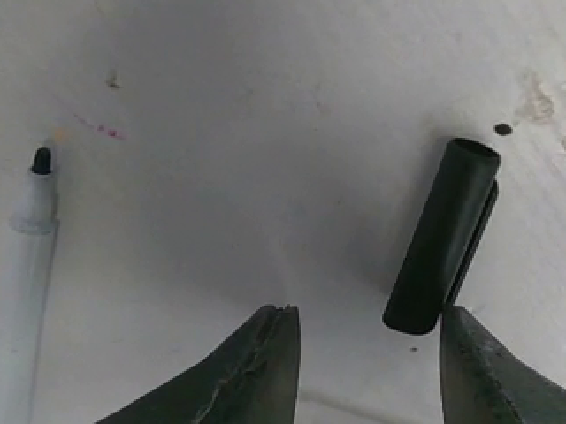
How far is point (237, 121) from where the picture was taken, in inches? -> About 5.5 in
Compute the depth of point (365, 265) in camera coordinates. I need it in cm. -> About 15.0 cm
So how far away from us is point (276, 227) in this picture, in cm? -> About 14.8 cm
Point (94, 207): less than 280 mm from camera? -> Yes
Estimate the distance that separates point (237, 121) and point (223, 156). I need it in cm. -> About 0.8 cm
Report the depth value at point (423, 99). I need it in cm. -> About 13.3 cm
